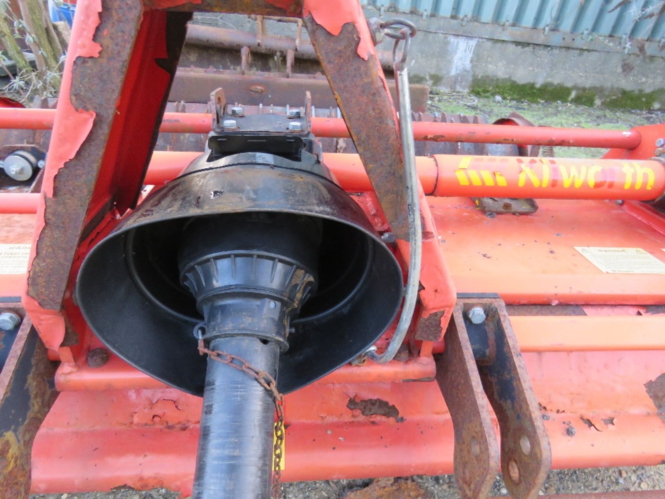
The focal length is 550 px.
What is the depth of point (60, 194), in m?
0.379
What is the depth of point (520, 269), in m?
0.651
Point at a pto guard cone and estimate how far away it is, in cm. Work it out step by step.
Position in the image: (169, 313)
Edge pixels: (76, 283), (393, 259)
Span in the image = √((393 − 76)² + (283 − 259)²) = 318 px
Physical span ≈ 27.0 cm
Distance from the camera = focal length × physical span ÷ span in the image = 550 × 27.0 ÷ 318 = 46.7 cm
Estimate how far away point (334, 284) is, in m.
0.533
